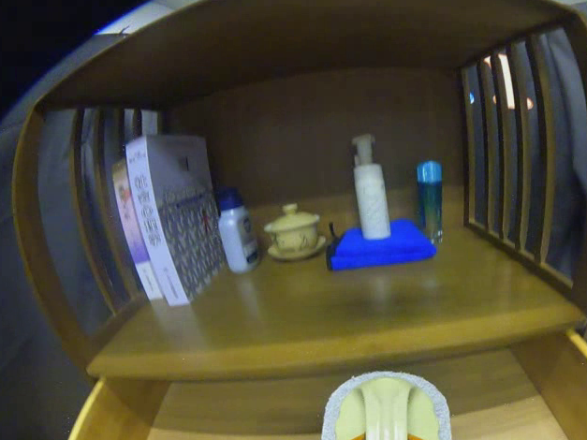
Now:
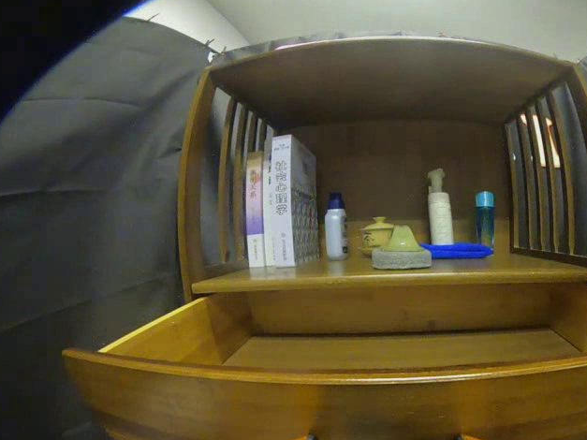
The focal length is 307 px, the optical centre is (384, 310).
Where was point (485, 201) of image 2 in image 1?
[431, 175]
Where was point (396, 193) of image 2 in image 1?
[313, 163]
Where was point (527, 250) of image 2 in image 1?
[486, 233]
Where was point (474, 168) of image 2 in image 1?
[417, 121]
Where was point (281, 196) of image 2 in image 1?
[149, 222]
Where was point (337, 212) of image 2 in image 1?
[233, 215]
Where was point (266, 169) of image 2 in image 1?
[131, 185]
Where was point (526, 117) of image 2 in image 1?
[493, 62]
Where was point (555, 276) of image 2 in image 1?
[517, 329]
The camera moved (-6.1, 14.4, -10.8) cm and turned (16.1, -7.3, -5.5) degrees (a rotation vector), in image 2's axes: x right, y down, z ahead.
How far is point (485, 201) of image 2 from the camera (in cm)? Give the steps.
Match in image 1: (431, 175)
Lens distortion: too large to triangulate
Depth ≈ 51.5 cm
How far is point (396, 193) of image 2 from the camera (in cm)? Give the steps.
Match in image 1: (313, 163)
Lens distortion: too large to triangulate
Depth ≈ 61.2 cm
